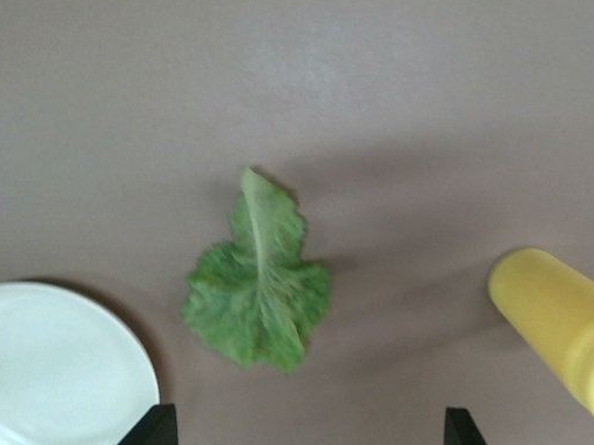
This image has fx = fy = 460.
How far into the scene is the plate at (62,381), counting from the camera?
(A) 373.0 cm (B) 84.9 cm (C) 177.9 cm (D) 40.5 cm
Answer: D
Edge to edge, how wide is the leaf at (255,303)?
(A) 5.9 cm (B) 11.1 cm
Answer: B
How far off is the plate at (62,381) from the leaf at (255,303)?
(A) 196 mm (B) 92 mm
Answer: A
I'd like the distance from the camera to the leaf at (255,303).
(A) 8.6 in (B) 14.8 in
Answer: B
